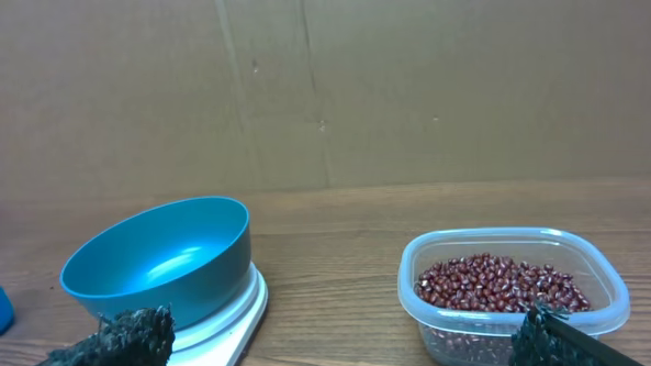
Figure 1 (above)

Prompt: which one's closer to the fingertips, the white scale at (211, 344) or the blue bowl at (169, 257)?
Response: the white scale

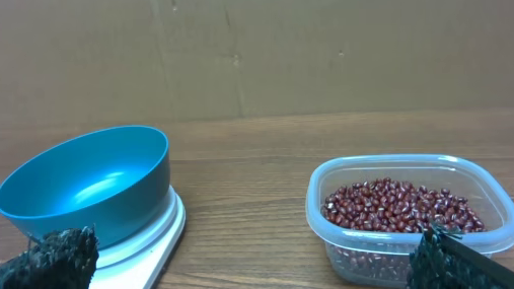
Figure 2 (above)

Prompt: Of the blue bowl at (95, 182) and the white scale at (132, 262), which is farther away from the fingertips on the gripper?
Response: the blue bowl

